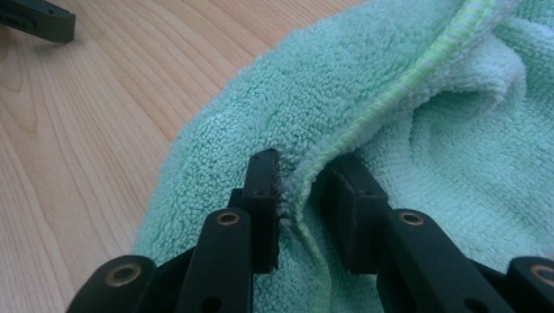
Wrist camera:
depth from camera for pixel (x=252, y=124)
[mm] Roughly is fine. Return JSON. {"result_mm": 100}
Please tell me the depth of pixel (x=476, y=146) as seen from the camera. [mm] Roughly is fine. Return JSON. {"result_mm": 104}
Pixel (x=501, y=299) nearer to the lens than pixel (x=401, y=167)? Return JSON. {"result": true}
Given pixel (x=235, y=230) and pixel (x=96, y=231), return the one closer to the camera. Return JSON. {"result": "pixel (x=235, y=230)"}
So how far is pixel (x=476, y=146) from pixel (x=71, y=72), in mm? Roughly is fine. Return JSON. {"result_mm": 217}
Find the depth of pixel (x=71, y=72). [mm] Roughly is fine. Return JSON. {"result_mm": 174}
